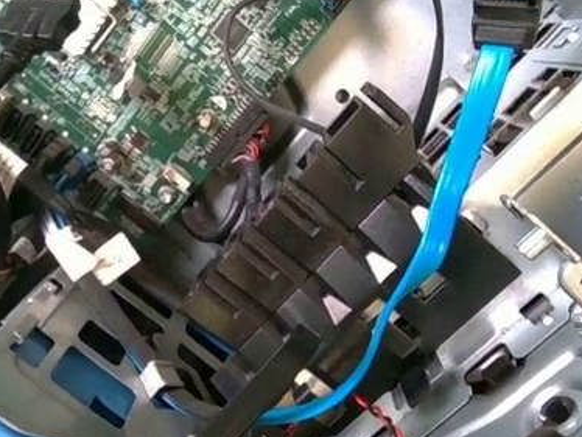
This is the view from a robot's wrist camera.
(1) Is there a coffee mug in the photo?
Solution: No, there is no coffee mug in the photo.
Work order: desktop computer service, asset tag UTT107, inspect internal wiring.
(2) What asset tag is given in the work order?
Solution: Asset tag UTT107
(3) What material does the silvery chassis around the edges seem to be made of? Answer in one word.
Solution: Metal
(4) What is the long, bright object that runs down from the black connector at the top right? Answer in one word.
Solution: Cable
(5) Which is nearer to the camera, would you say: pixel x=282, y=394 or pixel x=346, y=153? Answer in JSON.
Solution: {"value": "pixel x=282, y=394"}
